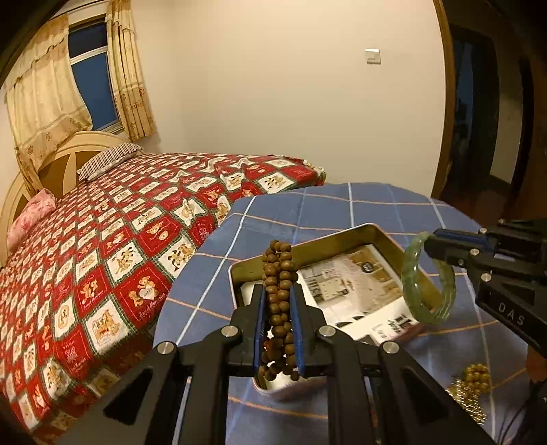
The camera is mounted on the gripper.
Estimate depth: the spot at pixel 311,386.
=> ~14.7 cm.
Estimate depth: the spot at pixel 307,389.
=> ~15.0 cm.
Estimate depth: the spot at pixel 285,90.
=> ~124.5 cm.
